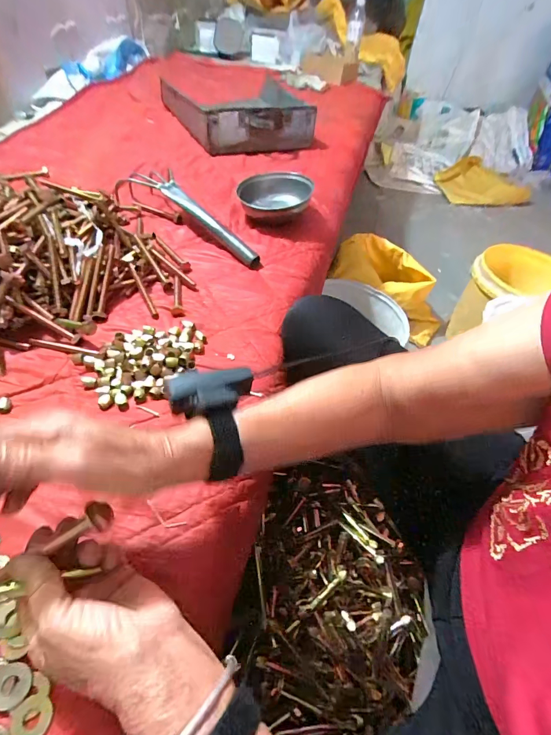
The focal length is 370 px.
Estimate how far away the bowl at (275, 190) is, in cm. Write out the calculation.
Edge pixels: (236, 194), (314, 187)
Actual size ≈ 14.4 cm
Apparent size = √((314 - 236)² + (194 - 187)²) = 78 px
Distance = focal length · actual size / apparent size = 370 · 14.4 / 78 = 68.3 cm
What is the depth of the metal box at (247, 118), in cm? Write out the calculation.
Edge pixels: (165, 107), (316, 107)
Actual size ≈ 36.8 cm
Apparent size = 316 - 165 = 151 px
Distance = focal length · actual size / apparent size = 370 · 36.8 / 151 = 90.2 cm
